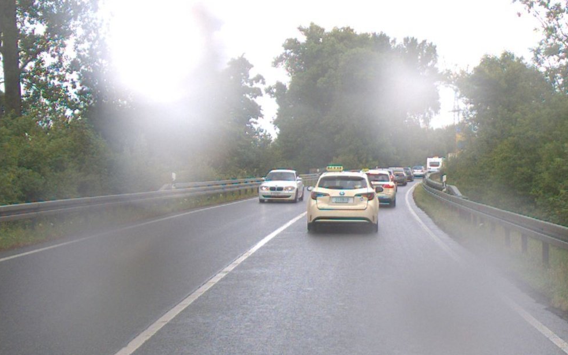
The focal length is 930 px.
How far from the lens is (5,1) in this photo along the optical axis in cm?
4381

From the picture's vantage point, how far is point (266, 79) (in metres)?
60.6

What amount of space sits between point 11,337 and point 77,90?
43382 millimetres

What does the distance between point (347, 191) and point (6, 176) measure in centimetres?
770

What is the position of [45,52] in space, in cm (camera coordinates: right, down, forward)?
(-1123, -562, 4519)

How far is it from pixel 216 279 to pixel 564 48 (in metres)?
28.1

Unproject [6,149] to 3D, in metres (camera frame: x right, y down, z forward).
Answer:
(-6.72, -0.66, 23.37)

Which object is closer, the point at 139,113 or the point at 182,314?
the point at 182,314

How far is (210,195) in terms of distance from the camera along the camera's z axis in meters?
42.3

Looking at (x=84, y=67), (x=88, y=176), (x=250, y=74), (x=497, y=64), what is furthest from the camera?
(x=250, y=74)

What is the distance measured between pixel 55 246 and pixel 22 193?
5.08 m

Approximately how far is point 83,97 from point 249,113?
38.3 ft

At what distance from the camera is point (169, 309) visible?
1040 centimetres

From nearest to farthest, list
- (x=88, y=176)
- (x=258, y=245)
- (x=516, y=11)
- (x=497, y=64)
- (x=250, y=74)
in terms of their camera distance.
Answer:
(x=258, y=245) → (x=88, y=176) → (x=516, y=11) → (x=497, y=64) → (x=250, y=74)

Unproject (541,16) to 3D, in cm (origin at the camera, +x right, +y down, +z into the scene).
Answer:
(1013, -605, 3598)

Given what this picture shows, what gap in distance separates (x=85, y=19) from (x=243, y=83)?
1766 cm

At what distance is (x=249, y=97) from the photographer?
59929 mm

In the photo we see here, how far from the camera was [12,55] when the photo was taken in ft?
157

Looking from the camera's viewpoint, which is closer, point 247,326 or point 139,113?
point 247,326

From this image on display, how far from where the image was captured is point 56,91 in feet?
150

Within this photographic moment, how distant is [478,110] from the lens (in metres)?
54.3

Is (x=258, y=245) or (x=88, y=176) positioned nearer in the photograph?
(x=258, y=245)

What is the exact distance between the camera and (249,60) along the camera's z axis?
202ft
